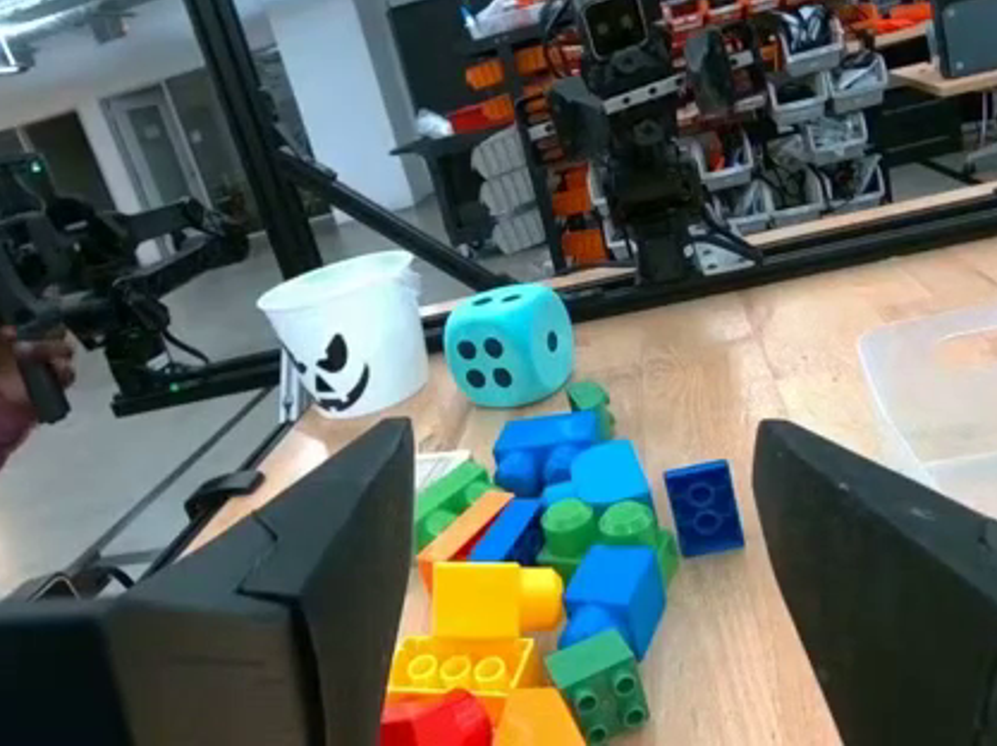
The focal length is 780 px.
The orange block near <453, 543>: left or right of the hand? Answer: The answer is left.
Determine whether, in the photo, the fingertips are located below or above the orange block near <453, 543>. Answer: The fingertips appear above the orange block near <453, 543> in the photo.
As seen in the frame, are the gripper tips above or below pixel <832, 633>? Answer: In the frame, the gripper tips are above pixel <832, 633>.
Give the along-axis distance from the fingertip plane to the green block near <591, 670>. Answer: Estimated 13.5 cm.
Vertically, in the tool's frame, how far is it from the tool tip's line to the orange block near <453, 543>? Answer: Jog 19.0 cm down.
